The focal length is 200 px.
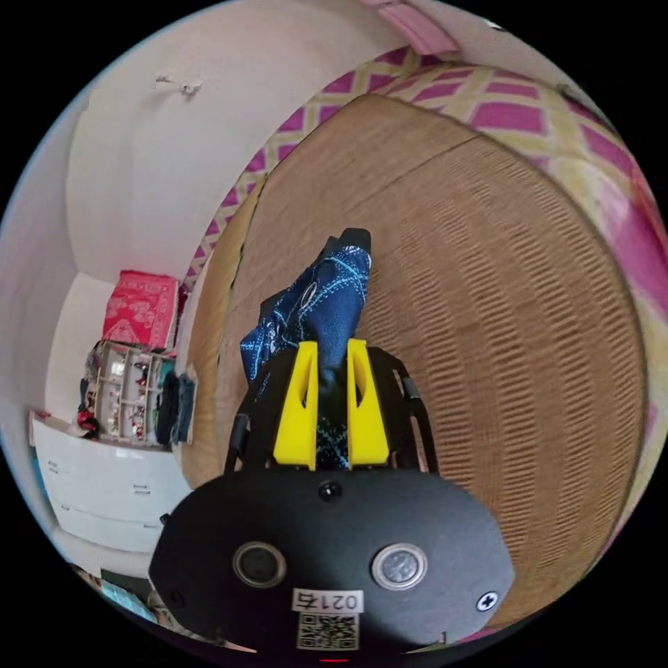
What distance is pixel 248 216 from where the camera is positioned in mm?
1201

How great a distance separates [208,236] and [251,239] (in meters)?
1.793

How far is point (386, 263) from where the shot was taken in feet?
1.145

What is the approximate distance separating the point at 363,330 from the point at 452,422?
0.213 metres

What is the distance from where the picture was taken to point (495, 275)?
0.216 metres

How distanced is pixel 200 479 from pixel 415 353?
138.2 centimetres

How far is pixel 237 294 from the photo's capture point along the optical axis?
2.811 ft

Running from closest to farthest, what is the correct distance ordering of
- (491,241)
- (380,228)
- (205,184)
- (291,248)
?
(491,241)
(380,228)
(291,248)
(205,184)

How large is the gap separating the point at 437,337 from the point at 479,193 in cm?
28.5

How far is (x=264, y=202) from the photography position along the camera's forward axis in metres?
1.069

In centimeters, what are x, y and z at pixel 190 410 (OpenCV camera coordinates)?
(-92.8, 45.1, 100.1)

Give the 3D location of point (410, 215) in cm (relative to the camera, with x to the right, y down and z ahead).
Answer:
(15.1, -25.0, 33.0)

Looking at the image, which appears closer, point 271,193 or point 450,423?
point 450,423

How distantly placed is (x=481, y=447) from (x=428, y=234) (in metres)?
0.345

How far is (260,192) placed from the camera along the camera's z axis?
1.263 meters

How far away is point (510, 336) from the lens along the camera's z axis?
0.193 m

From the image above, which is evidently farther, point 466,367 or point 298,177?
point 298,177

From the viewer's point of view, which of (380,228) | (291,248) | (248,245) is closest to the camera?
(380,228)

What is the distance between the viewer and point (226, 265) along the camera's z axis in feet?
3.965

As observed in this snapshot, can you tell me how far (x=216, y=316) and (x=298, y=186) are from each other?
861mm

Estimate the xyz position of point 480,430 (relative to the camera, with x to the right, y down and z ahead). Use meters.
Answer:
(0.187, 0.116, 0.195)

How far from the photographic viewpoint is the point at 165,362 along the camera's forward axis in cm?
274.2
